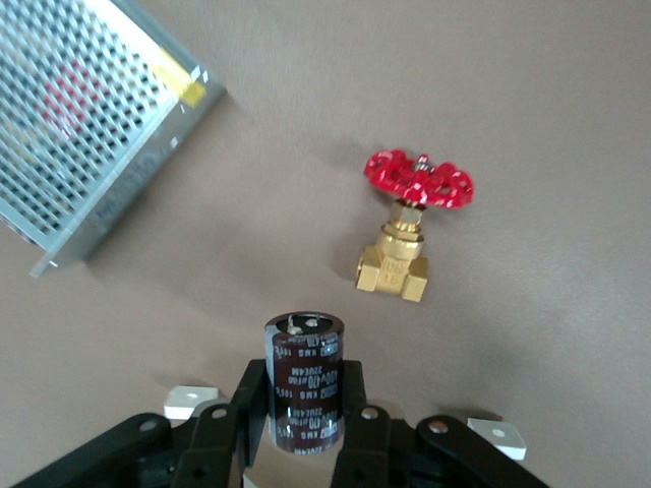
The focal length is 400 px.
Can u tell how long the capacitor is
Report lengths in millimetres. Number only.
52
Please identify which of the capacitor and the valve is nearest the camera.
capacitor
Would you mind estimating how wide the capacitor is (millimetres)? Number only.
26
